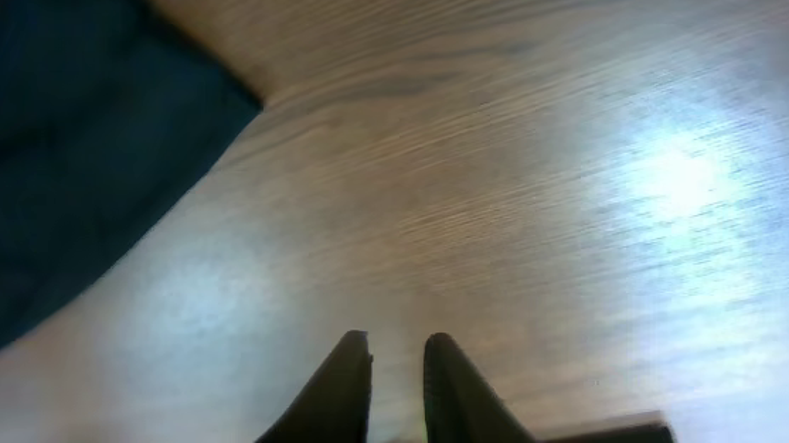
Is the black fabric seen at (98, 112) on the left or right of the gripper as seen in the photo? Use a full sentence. Relative to the gripper, the black fabric seen at (98, 112) is on the left.
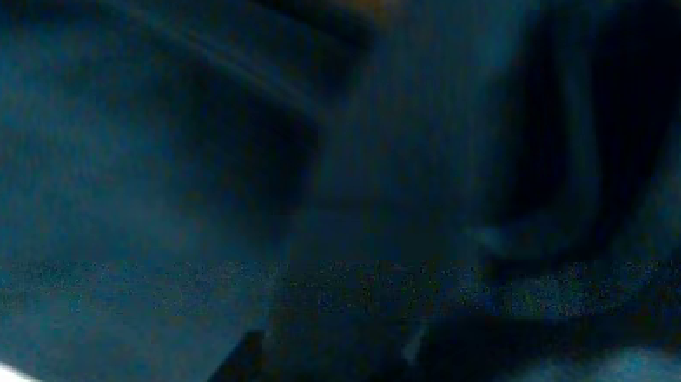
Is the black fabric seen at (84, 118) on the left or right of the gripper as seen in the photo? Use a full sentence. Relative to the gripper, the black fabric seen at (84, 118) is on the left.
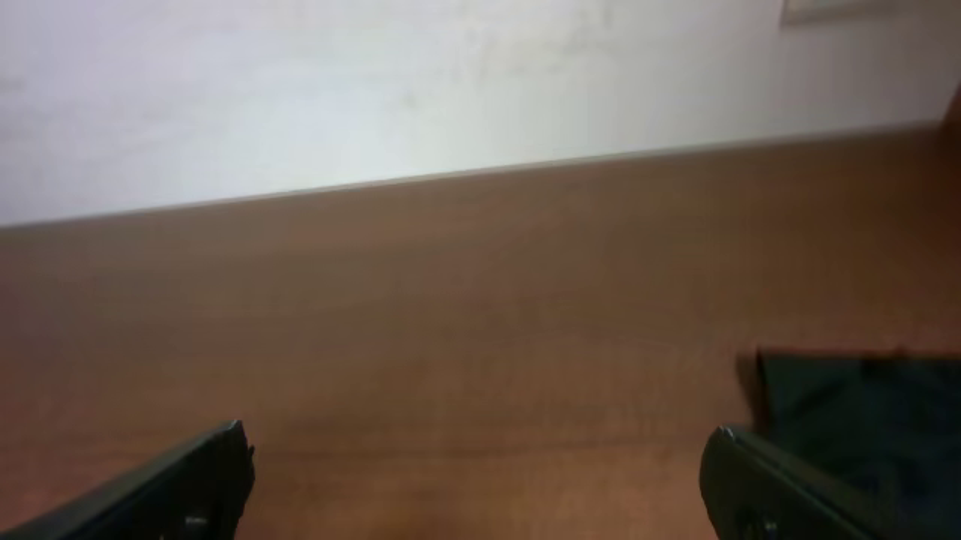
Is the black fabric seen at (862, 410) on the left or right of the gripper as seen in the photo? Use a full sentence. Relative to the gripper, the black fabric seen at (862, 410) is on the right.
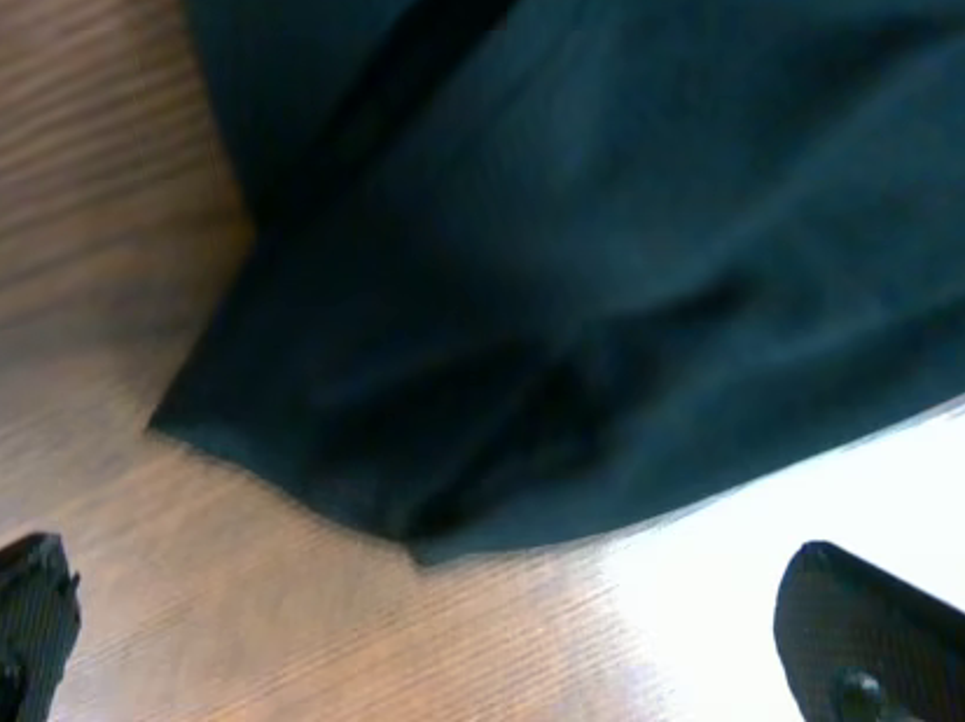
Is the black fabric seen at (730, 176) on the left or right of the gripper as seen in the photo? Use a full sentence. Relative to the gripper, the black fabric seen at (730, 176) is on the right.
